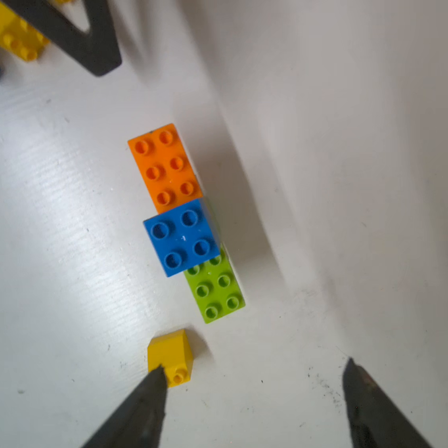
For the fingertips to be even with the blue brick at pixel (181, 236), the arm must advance 68 mm.
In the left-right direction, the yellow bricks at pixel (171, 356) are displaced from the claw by 69 mm left.
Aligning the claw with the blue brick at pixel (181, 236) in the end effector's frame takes 38 mm left and 22 mm up.
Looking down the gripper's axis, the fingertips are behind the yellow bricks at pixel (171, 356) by 99 mm.
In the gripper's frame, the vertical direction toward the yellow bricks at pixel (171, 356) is down.
